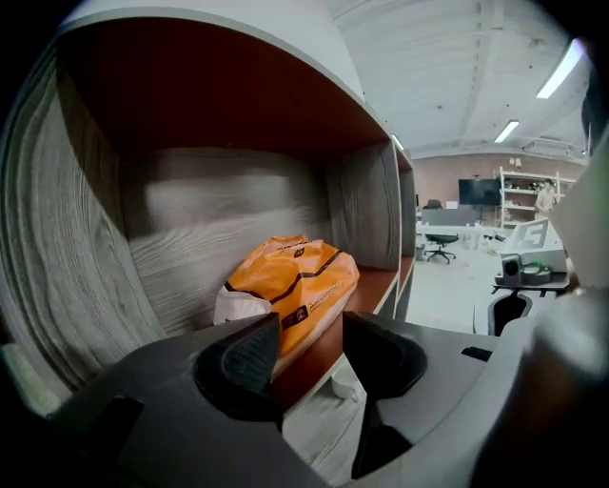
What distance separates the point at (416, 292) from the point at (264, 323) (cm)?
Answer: 215.3 centimeters.
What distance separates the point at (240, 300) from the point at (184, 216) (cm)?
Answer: 10.3 centimeters.
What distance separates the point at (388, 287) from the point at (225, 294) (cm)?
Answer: 19.3 centimeters.
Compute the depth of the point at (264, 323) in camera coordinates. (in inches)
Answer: 3.0 inches.
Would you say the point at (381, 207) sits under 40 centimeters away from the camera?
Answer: Yes.
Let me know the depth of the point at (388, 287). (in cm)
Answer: 17.7 centimeters.
